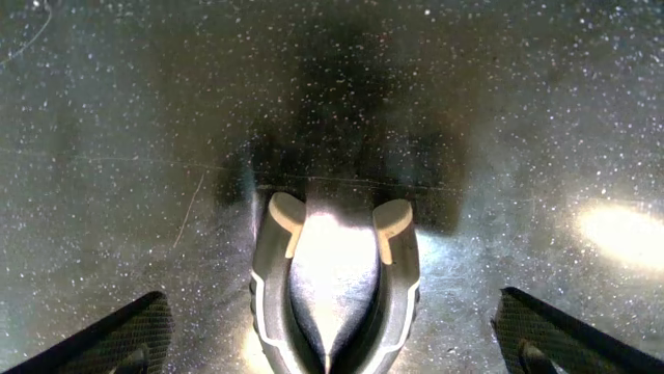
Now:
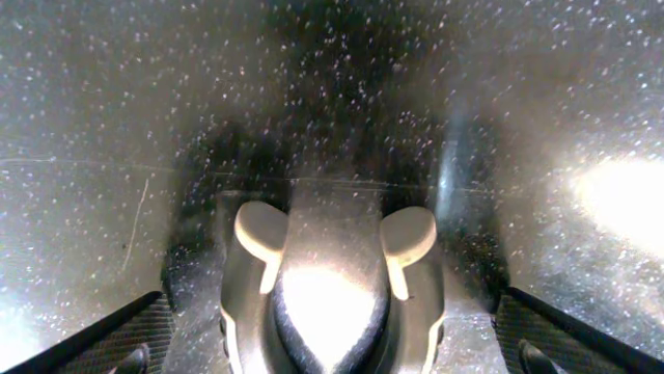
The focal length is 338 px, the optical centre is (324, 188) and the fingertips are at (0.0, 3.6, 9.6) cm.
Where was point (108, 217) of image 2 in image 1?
[169, 203]
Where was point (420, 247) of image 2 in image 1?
[401, 223]
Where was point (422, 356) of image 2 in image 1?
[403, 314]
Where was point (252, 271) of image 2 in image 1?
[281, 240]
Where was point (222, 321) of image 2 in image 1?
[252, 283]
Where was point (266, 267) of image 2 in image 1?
[291, 237]
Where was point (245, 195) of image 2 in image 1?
[274, 188]
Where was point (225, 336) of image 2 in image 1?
[254, 295]
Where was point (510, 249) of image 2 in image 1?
[470, 236]
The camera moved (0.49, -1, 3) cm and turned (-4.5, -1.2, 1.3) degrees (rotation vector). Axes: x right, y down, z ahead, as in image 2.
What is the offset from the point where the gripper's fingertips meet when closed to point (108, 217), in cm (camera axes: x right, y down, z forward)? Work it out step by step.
Same point in image 1: (169, 203)
Lens distortion: small
With the camera's turn undone = (169, 203) rotated by (4.5, 1.2, -1.3) degrees = (178, 180)
Parallax in x = 178 − 108 = 70 px
Pixels from centre = 178 − 324 = -146 px
Depth = (focal length × move right − pixels from centre × move ahead) ÷ parallax = (338 × 0.49 − (-146) × 3) ÷ 70 = (165.62 − (-438)) ÷ 70 = 603.62 ÷ 70 = 8.6 cm
Right of the camera = (x − centre x) × depth ÷ focal length = (108 − 324) × 8.6 ÷ 338 = -5.5 cm
Down from the camera = (y − centre y) × depth ÷ focal length = (217 − 188) × 8.6 ÷ 338 = 0.7 cm
Offset = (right, down, depth) − fingertips = (-5.5, 0.7, 8.6) − (0.0, 3.6, 9.6) = (-5.5, -2.9, -1.0) cm
Between the fingers? no
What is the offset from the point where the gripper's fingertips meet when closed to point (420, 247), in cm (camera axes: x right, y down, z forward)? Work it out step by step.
Same point in image 1: (401, 223)
Lens distortion: small
With the camera's turn undone = (401, 223) rotated by (4.5, 1.2, -1.3) degrees = (409, 195)
Parallax in y = 195 − 247 = -52 px
Pixels from centre = 195 − 188 = 7 px
Depth = (focal length × move down − pixels from centre × move ahead) ÷ parallax = (338 × (-1) − 7 × 3) ÷ (-52) = (-338 − 21) ÷ (-52) = -359 ÷ (-52) = 6.9 cm
Right of the camera = (x − centre x) × depth ÷ focal length = (420 − 324) × 6.9 ÷ 338 = 2.0 cm
Down from the camera = (y − centre y) × depth ÷ focal length = (247 − 188) × 6.9 ÷ 338 = 1.2 cm
Offset = (right, down, depth) − fingertips = (2.0, 1.2, 6.9) − (0.0, 3.6, 9.6) = (2.0, -2.4, -2.7) cm
Between the fingers? no
